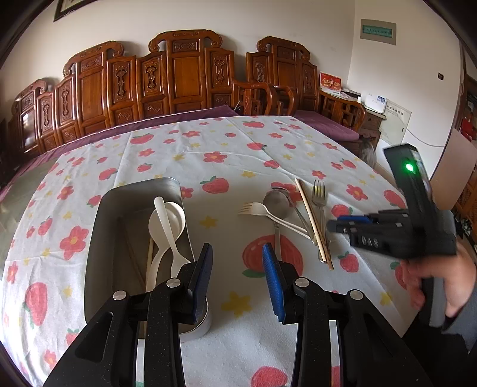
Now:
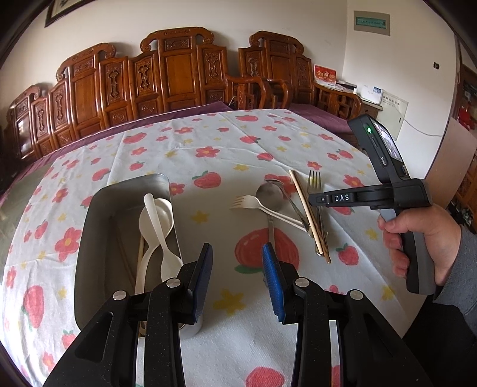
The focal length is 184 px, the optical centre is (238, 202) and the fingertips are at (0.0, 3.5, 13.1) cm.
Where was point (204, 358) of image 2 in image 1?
[212, 357]
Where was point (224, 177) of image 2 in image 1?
[231, 183]
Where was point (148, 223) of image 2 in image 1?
[158, 226]
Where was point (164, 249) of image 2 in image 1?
[174, 252]
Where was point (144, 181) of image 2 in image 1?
[154, 184]
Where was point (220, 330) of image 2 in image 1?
[228, 330]
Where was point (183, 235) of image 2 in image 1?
[192, 238]
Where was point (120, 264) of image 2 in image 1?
[129, 266]
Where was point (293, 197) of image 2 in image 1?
[299, 205]
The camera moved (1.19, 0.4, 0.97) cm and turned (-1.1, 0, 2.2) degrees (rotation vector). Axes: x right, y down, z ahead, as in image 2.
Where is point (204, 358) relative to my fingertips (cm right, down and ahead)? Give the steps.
Match in image 1: (212, 357)
Lens distortion: too large to triangulate
Depth ≈ 12.5 cm
Right of the camera ≈ -3.2 cm
Down from the camera ≈ 14.8 cm
Offset = (right, down, depth) − fingertips = (-3.2, 14.8, 12.5) − (0.0, 3.5, 13.1) = (-3.2, 11.3, -0.6) cm
Would closing now pinch that exact spot? no
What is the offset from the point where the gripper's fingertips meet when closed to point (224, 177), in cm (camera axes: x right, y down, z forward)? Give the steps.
Match in image 1: (231, 183)
Lens distortion: small
With the camera's turn undone = (231, 183) rotated by (1.1, 0, -2.2) degrees = (230, 180)
Parallax in x = 230 − 224 = 6 px, too small to triangulate
Depth ≈ 32.7 cm
Right of the camera = (x − centre x) × depth ÷ focal length = (224 − 238) × 32.7 ÷ 184 = -2.5 cm
Down from the camera = (y − centre y) × depth ÷ focal length = (177 − 202) × 32.7 ÷ 184 = -4.4 cm
Offset = (right, down, depth) − fingertips = (-2.5, -4.4, 32.7) − (0.0, 3.5, 13.1) = (-2.5, -7.9, 19.6) cm
Would closing now pinch that exact spot? no
